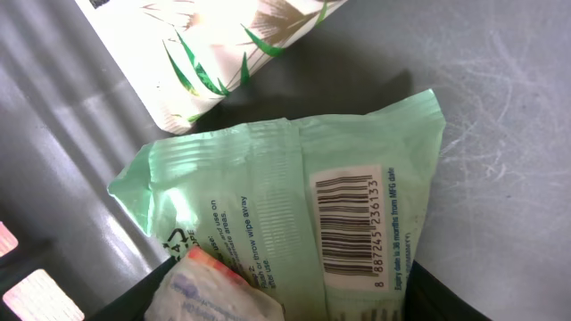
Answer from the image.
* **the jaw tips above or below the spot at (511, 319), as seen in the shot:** above
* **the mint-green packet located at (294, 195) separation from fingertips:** 4.1 centimetres
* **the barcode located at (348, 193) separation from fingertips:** 4.5 centimetres
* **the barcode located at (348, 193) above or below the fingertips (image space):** above
